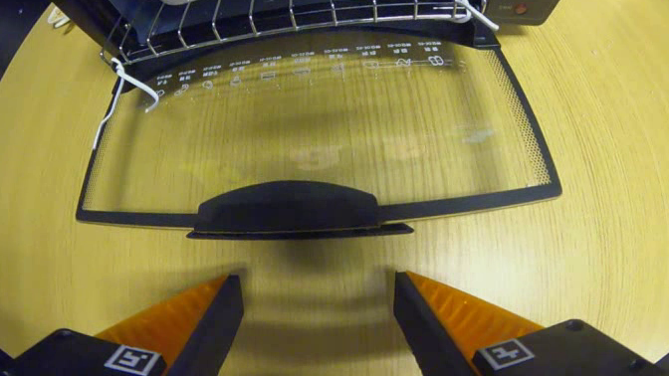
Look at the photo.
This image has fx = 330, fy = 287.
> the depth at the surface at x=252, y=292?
approximately 17.9 cm
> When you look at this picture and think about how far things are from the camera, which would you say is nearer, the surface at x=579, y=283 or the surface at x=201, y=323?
the surface at x=201, y=323
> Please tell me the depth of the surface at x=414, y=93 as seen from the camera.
approximately 20.1 cm
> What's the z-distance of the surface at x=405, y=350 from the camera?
approximately 16.0 cm
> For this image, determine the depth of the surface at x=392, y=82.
approximately 20.4 cm
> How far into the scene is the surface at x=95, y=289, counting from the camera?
approximately 18.4 cm
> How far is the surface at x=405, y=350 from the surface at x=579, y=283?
approximately 12.4 cm
